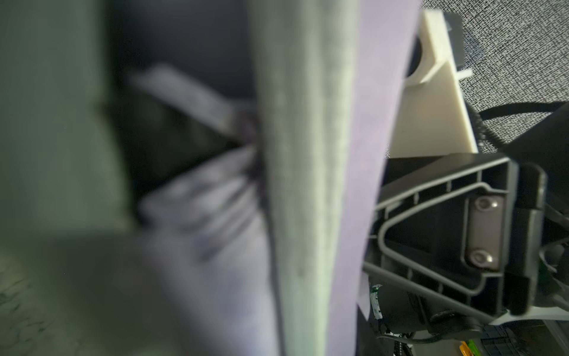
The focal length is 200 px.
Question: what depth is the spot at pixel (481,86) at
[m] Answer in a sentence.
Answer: In camera coordinates, the spot at pixel (481,86) has a depth of 0.437m.

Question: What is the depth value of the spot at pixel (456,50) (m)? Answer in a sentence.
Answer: The distance between the lens and the spot at pixel (456,50) is 0.097m.

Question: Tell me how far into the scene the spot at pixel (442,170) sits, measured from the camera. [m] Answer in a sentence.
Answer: The spot at pixel (442,170) is at a depth of 0.076m.

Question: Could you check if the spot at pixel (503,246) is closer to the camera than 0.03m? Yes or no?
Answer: no

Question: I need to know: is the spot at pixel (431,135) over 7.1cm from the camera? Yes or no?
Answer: yes

